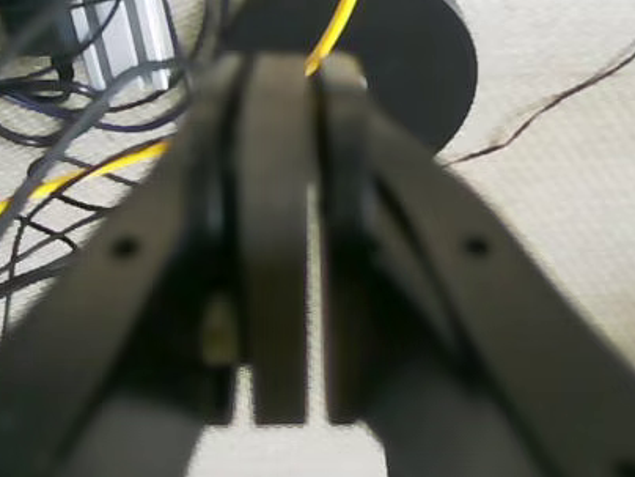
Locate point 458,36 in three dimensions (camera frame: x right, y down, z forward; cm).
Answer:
(10.5, -15.1, 63.3)

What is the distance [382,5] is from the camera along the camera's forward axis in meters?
0.61

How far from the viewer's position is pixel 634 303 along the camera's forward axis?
34.34 inches

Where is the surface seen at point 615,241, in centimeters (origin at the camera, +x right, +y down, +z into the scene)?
(27.8, 0.1, 81.1)

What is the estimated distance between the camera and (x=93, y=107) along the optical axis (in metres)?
0.63

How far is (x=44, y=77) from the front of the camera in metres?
0.63

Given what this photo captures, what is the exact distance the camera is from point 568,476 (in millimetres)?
58

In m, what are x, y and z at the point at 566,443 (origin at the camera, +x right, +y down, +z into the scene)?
(0.017, 0.014, 0.061)

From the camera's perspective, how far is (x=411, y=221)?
8.5cm

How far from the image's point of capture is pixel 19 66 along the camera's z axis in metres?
0.63

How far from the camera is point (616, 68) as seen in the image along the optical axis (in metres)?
0.68

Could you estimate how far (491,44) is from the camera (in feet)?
2.16
